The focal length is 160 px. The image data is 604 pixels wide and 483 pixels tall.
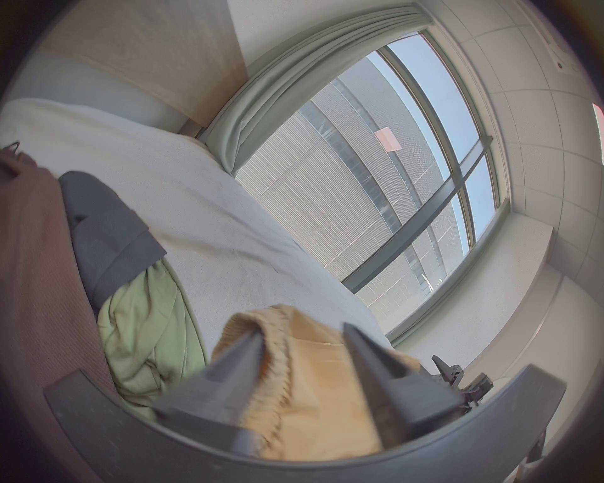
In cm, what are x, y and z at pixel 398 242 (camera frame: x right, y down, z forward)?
(78.7, 0.4, 120.5)

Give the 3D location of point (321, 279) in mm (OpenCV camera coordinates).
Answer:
(91, 180, 781)

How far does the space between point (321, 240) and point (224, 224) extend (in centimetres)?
90.5

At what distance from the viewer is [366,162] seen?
1.09 metres

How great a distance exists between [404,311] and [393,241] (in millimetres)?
879

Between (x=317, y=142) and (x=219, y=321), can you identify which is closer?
(x=219, y=321)

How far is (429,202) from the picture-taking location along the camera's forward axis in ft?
3.83

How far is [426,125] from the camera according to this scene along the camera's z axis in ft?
3.27

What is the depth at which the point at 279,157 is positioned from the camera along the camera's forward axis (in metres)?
1.02

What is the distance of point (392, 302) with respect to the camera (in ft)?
4.86

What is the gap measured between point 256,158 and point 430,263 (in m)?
1.89

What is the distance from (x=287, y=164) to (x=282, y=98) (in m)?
0.42

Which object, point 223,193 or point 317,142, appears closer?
point 223,193

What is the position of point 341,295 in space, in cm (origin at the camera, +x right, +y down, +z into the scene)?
(22.1, 30.2, 87.9)

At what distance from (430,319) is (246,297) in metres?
2.03

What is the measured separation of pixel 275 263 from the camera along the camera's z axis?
0.47 m

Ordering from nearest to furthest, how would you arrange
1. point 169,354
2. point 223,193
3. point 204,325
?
1. point 169,354
2. point 204,325
3. point 223,193

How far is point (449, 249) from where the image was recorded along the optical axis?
1.37m

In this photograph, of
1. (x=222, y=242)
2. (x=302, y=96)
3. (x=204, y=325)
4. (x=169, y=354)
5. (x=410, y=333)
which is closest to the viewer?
(x=169, y=354)

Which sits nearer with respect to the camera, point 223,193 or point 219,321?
point 219,321

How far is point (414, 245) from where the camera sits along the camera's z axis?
1.27 m

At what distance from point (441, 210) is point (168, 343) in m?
1.71

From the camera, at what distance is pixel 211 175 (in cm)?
53.7
